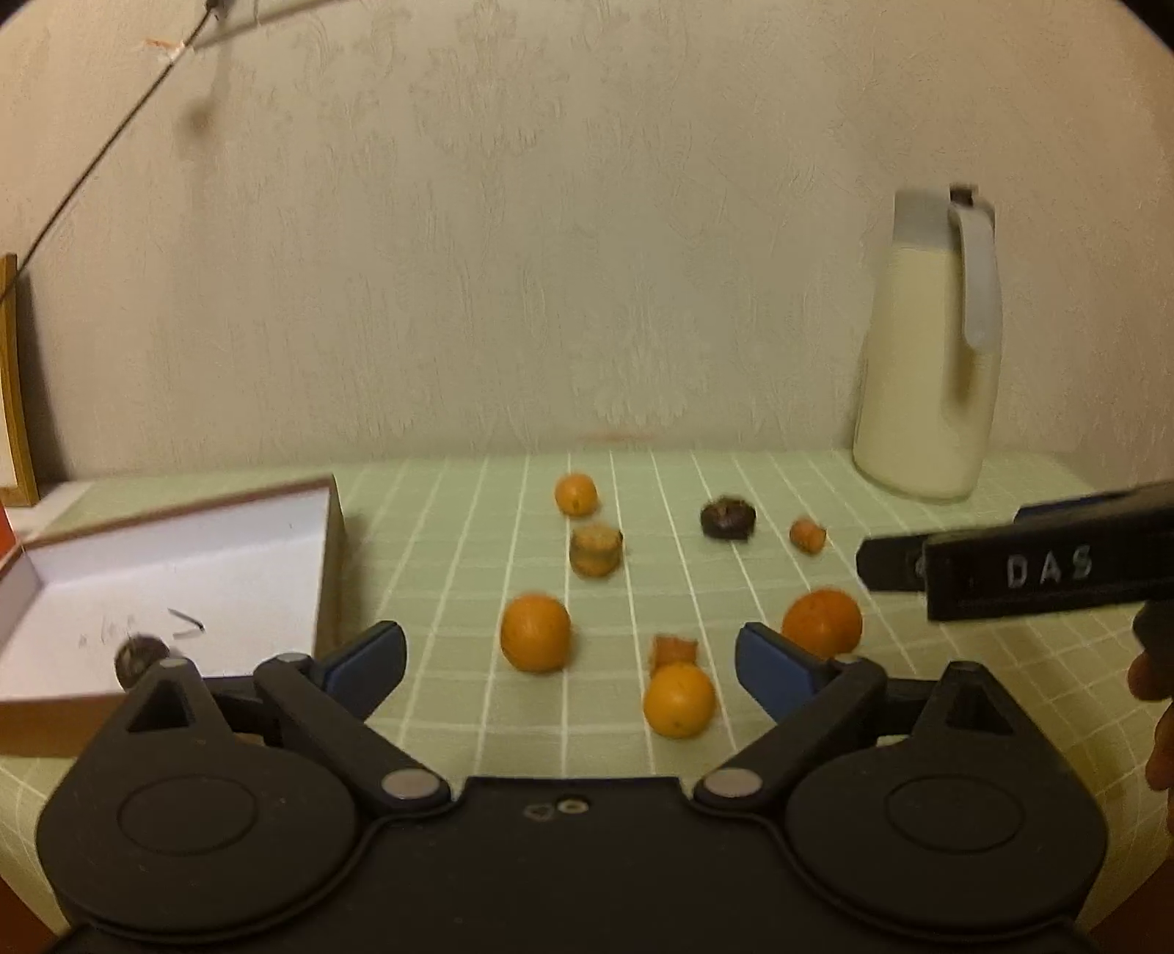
Which half of the photo, right or left, would you crop off to get rid of the part of the box at pixel (234, 581)?
Left.
If objects are stored in an array ordered by image column, with index 0 at the left, which gets the last index: the small smooth orange fruit at pixel (536, 624) or the small dark round fruit at pixel (727, 518)?
The small dark round fruit.
With a horizontal ruler's zero at the left edge of the photo, which has the smaller reading, the small smooth orange fruit at pixel (536, 624) or the small dark round fruit at pixel (727, 518)?
The small smooth orange fruit.
